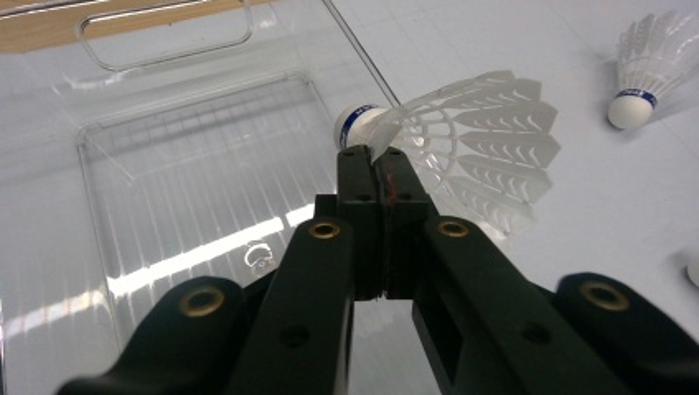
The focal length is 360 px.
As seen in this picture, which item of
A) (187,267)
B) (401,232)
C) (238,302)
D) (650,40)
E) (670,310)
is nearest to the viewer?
(238,302)

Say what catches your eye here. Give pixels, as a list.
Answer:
- shuttlecock (469,148)

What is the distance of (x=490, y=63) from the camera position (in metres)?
0.288

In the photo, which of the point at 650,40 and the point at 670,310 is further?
the point at 650,40

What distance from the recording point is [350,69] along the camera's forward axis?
0.266 m

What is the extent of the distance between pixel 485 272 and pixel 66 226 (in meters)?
0.221

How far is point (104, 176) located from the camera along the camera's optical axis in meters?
0.208

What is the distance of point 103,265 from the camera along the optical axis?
0.187 metres

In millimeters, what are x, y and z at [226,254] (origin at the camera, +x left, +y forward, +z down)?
(68, 197, 31)

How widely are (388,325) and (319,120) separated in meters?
0.137

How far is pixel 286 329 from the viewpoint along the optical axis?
54 mm

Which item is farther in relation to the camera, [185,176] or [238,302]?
[185,176]

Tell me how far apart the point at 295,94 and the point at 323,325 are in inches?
8.61

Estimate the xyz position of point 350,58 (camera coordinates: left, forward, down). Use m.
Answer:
(0.000, 0.271, -0.106)

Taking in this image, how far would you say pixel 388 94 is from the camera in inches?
10.24

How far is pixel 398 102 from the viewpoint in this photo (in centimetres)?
25.8

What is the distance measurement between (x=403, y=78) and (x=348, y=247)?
22.2 cm

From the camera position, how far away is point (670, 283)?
22.1 cm
